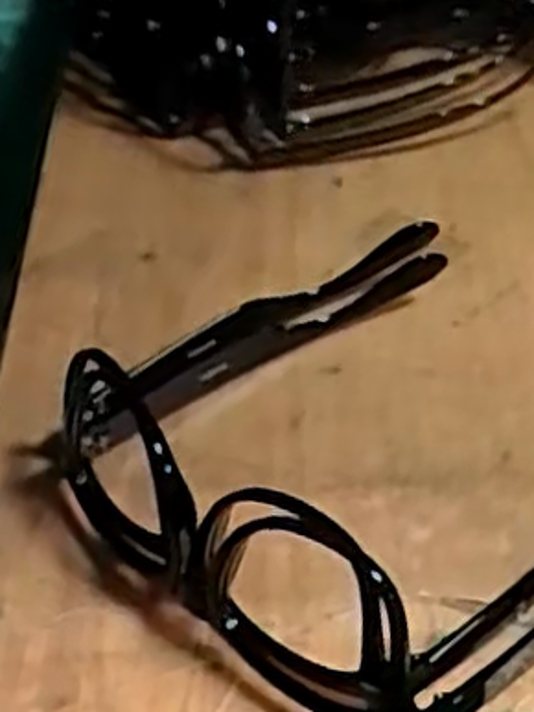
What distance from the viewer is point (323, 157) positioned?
20.17 inches

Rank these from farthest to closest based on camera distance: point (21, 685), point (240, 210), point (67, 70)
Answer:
point (67, 70) → point (240, 210) → point (21, 685)

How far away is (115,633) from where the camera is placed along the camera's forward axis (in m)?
0.334

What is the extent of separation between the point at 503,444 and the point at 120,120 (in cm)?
26.0

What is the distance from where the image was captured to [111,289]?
45.5 centimetres

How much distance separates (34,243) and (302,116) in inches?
5.03

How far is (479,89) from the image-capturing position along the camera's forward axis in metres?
0.539

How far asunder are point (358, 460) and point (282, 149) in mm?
182

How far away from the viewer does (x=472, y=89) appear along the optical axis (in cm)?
54.2

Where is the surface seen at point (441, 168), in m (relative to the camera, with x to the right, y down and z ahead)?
(0.073, -0.078, 0.511)

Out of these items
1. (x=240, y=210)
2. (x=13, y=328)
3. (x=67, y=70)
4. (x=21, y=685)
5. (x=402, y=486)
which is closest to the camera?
(x=21, y=685)

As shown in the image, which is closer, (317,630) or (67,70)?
(317,630)

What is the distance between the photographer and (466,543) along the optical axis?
1.138 ft

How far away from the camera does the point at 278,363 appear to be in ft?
1.356

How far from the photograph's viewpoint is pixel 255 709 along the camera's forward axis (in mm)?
310

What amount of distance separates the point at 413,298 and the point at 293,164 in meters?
0.104

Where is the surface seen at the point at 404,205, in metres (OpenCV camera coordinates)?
(0.055, -0.060, 0.490)

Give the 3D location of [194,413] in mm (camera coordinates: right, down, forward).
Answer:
(-23, 19, 399)

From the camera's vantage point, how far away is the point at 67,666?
0.327 meters

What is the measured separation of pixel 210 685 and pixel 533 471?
12.2cm

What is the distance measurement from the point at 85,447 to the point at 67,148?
0.646 feet

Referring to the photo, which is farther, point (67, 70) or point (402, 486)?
point (67, 70)

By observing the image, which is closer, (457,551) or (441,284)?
(457,551)
